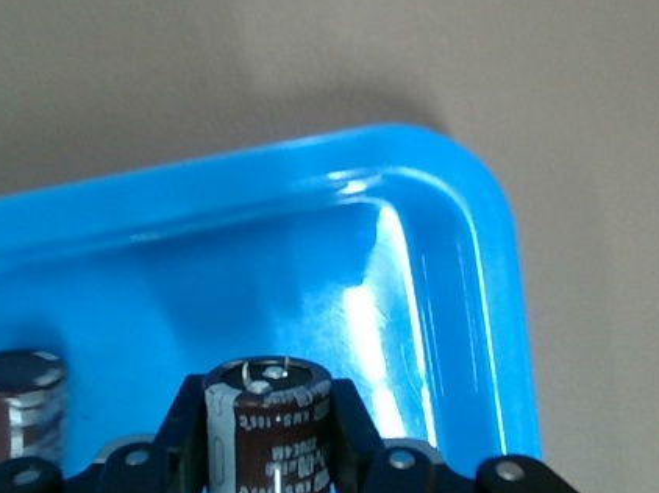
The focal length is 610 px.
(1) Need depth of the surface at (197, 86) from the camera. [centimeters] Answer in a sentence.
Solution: The camera sees the surface at (197, 86) at a depth of 17.8 cm.
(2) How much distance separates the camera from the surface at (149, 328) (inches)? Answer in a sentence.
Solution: The surface at (149, 328) appears at a camera distance of 7.5 in.
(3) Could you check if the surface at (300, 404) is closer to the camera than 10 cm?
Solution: no
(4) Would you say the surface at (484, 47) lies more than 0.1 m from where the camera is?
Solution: yes
